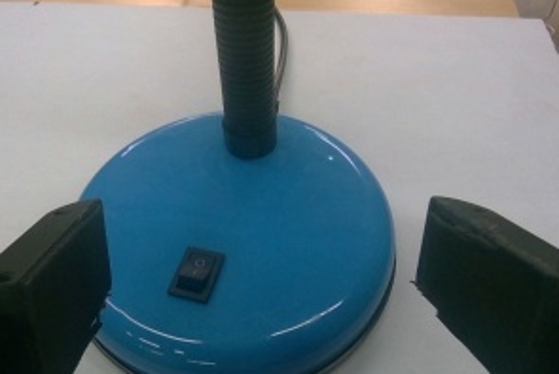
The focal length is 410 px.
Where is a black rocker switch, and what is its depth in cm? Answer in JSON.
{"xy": [199, 264], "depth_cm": 15.0}
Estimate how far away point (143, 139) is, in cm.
19.8
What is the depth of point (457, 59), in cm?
26.5
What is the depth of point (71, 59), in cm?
29.1
